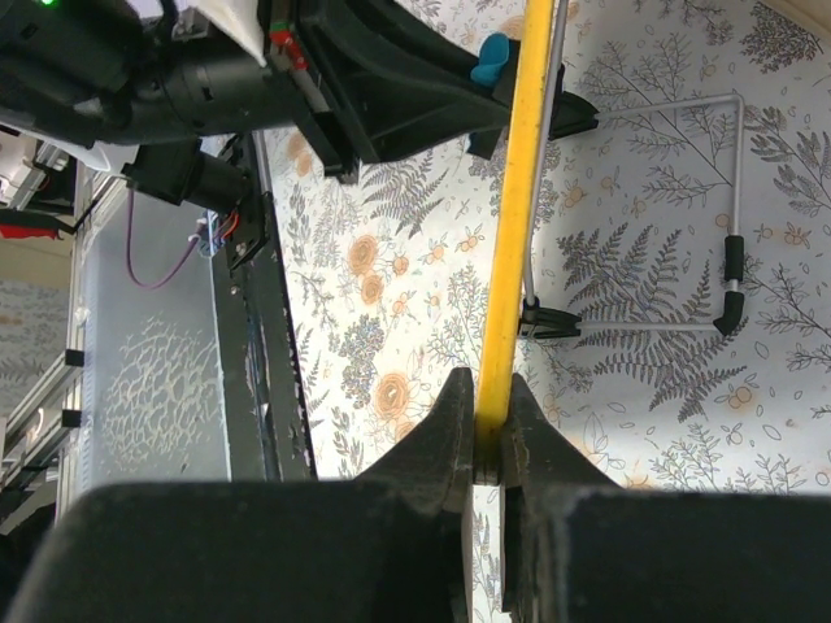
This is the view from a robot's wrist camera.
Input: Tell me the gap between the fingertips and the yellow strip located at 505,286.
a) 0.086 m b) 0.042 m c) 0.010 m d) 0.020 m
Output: b
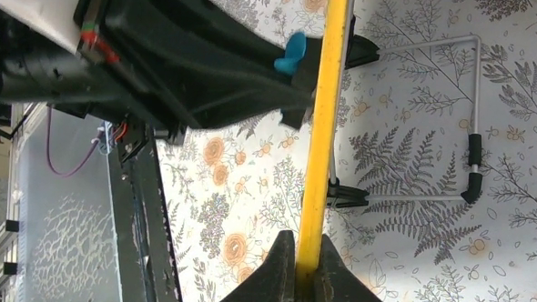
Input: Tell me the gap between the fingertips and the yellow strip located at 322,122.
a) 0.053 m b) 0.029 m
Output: a
